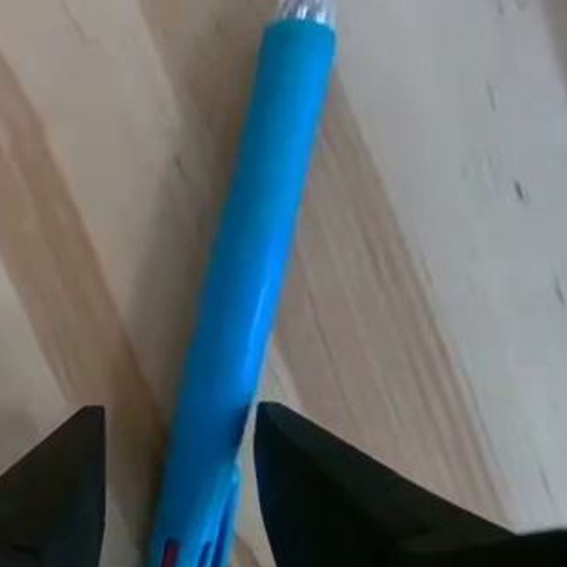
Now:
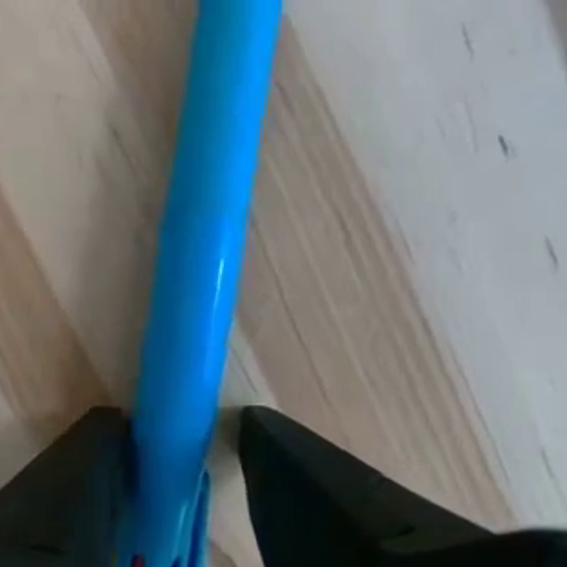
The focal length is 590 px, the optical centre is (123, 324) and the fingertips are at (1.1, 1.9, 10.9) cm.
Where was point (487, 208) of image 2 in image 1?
[502, 245]
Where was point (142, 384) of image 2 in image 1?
[183, 385]
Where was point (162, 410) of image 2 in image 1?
[198, 408]
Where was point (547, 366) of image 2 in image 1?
[549, 390]
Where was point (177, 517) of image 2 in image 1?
[208, 503]
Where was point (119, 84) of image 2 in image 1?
[184, 120]
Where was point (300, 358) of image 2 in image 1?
[327, 371]
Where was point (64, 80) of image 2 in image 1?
[137, 113]
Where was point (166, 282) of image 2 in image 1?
[218, 295]
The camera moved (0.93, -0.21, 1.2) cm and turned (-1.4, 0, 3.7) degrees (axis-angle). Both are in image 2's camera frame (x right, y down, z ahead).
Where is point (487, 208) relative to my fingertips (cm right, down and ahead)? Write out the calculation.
In image 1: (502, 245)
Lens distortion: small
Corrected for the turn = (502, 245) rotated by (1.4, 0, -3.7) degrees = (497, 206)
Parallax in x = 497 - 487 = 10 px
Pixels from centre = 497 - 123 = 374 px
Depth = (focal length * move right - pixels from centre * move ahead) / parallax = (590 * 0.93 - 374 * 1.2) / 10 = (548.7 - 448.8) / 10 = 99.9 / 10 = 10.0 cm
Right of the camera = (x - centre x) * depth / focal length = (487 - 123) * 10.0 / 590 = 6.2 cm
Down from the camera = (y - centre y) * depth / focal length = (208 - 324) * 10.0 / 590 = -2.0 cm
Offset = (right, down, depth) - fingertips = (6.2, -2.0, 10.0) - (1.1, 1.9, 10.9) = (5.1, -3.9, -0.9) cm
Would the fingertips close on that exact spot? no
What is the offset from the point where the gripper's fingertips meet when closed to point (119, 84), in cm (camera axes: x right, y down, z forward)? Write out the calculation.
In image 1: (184, 120)
Lens distortion: small
Corrected for the turn = (184, 120) rotated by (1.4, 0, -3.7) degrees = (171, 100)
Parallax in x = 171 - 119 = 52 px
Pixels from centre = 171 - 123 = 48 px
Depth = (focal length * move right - pixels from centre * move ahead) / parallax = (590 * 0.93 - 48 * 1.2) / 52 = (548.7 - 57.6) / 52 = 491.1 / 52 = 9.4 cm
Right of the camera = (x - centre x) * depth / focal length = (119 - 123) * 9.4 / 590 = -0.1 cm
Down from the camera = (y - centre y) * depth / focal length = (84 - 324) * 9.4 / 590 = -3.8 cm
Offset = (right, down, depth) - fingertips = (-0.1, -3.8, 9.4) - (1.1, 1.9, 10.9) = (-1.2, -5.7, -1.5) cm
Would the fingertips close on that exact spot? no
